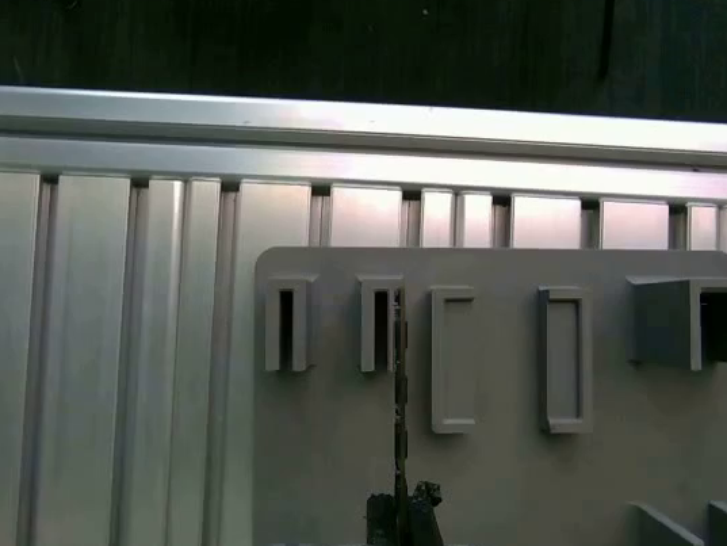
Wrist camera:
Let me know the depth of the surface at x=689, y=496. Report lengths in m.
0.223 m
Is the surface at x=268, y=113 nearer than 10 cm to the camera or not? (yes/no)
No
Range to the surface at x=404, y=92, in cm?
106.6 cm
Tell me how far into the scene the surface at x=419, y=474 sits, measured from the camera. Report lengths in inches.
8.7 in
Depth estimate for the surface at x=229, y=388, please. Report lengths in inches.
9.0 in
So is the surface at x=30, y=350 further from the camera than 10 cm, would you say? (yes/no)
Yes
